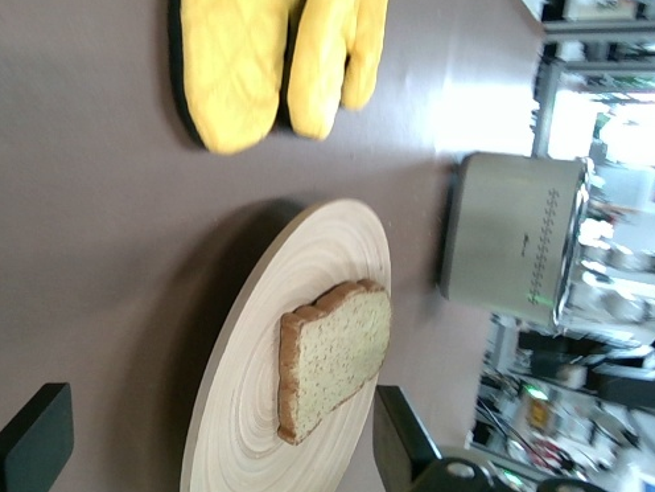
lateral gap from the fingertips to the bread: Right 0.078 m.
approach-axis distance from the gripper tips to the plate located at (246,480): 0.218 m.
TCP to the bread along tool axis: 0.269 m.
alignment offset from the gripper's centerline to the plate: Right 0.003 m, down 0.159 m.
